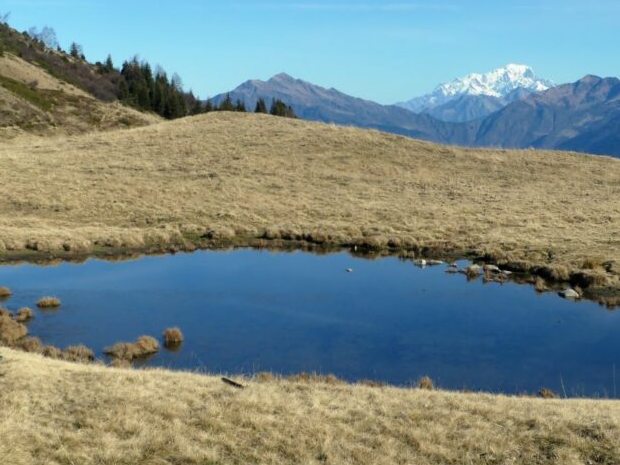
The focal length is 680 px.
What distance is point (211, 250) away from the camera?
4656cm

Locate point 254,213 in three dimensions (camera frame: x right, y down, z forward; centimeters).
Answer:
(-452, -157, 5546)

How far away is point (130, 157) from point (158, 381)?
2415 inches

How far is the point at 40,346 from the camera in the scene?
79.5ft

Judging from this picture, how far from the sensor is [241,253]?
46272 mm

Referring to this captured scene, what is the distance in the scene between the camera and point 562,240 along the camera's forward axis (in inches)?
1893

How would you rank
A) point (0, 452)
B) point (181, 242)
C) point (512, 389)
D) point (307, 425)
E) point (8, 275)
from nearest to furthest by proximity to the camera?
point (0, 452)
point (307, 425)
point (512, 389)
point (8, 275)
point (181, 242)

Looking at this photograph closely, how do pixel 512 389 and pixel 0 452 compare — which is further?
pixel 512 389

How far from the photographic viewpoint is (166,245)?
46.6 meters

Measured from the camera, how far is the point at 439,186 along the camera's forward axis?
70080 millimetres

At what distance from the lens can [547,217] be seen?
57.1m

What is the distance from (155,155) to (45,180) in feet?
53.5

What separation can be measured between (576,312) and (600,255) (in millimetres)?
11456

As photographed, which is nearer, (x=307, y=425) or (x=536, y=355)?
(x=307, y=425)

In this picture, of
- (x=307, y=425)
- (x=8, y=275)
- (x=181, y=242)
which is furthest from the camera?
(x=181, y=242)

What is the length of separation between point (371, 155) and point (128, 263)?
4326 cm

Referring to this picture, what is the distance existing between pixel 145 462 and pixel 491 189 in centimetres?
6295

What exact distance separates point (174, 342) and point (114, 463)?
51.8 feet

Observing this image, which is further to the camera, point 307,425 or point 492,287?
point 492,287

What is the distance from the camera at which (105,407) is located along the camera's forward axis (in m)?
13.3

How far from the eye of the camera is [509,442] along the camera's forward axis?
12.5 meters

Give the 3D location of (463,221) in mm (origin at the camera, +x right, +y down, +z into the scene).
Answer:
(12413, -916, 55363)

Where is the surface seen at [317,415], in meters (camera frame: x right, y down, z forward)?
(0.14, 3.57, 13.53)
